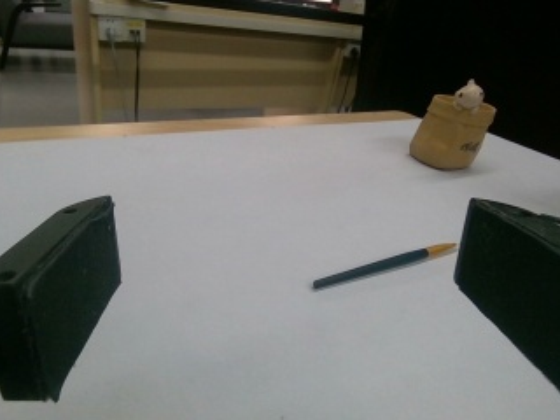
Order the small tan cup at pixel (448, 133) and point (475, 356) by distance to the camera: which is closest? Point (475, 356)
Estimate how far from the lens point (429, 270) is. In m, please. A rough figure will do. 0.30 meters
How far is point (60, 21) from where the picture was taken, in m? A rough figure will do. 2.72 meters
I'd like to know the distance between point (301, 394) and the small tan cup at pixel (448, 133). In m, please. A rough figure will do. 0.39 meters
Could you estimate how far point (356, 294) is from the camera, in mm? 256 millimeters
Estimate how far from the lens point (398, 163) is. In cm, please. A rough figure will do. 48 centimeters
